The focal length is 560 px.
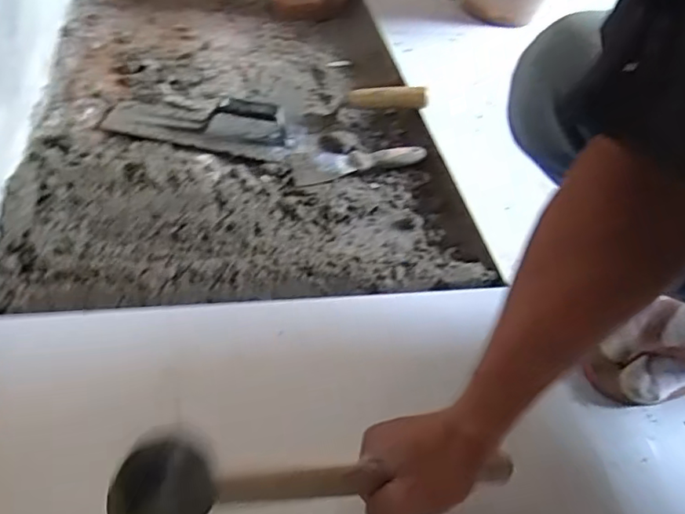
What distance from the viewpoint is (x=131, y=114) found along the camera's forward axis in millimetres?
845

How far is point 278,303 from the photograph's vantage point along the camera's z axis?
1.947 ft

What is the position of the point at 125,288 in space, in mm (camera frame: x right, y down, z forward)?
(-230, 33, 574)

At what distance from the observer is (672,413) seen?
59.8 centimetres

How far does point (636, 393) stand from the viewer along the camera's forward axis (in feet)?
1.907

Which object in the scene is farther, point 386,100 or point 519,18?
point 519,18

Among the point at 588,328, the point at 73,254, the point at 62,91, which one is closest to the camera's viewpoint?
the point at 588,328

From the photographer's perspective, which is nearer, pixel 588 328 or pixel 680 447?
pixel 588 328

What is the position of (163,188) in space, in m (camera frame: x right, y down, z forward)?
(-0.227, -0.087, 0.684)

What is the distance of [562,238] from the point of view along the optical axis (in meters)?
0.364

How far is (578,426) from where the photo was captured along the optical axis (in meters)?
0.567

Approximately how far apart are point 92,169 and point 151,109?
21.7cm

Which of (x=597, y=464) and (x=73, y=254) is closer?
(x=597, y=464)

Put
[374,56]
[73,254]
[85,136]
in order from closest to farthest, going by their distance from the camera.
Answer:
[73,254] → [85,136] → [374,56]

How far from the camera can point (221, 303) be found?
1.899 ft

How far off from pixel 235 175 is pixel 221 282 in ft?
0.781

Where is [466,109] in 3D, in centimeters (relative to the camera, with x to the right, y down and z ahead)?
(20.3, -24.5, 92.3)

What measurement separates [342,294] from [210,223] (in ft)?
0.626

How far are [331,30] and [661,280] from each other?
942mm

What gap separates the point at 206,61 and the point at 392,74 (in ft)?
1.160

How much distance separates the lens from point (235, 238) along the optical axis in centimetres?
67.5

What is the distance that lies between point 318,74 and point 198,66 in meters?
0.225

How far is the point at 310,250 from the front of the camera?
0.691m
